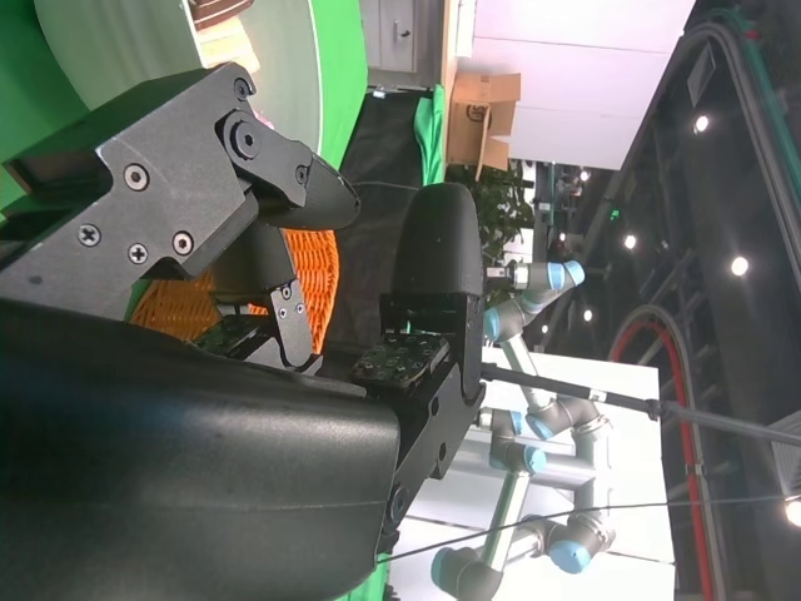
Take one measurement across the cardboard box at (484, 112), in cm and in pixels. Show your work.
Real size ~ 54.2 cm
Opposite edges: (479, 178), (487, 76)
Size in the image = sqrt((487 - 479)**2 + (178 - 76)**2) = 102 px
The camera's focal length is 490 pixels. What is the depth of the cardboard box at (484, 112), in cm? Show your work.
Distance from the camera = focal length * real size / size in the image = 490 * 54.2 / 102 = 260.4 cm
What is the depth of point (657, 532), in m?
1.871
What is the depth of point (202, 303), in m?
0.303
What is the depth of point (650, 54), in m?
2.419
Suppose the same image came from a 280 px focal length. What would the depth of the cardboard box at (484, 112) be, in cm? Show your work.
Distance from the camera = focal length * real size / size in the image = 280 * 54.2 / 102 = 148.8 cm
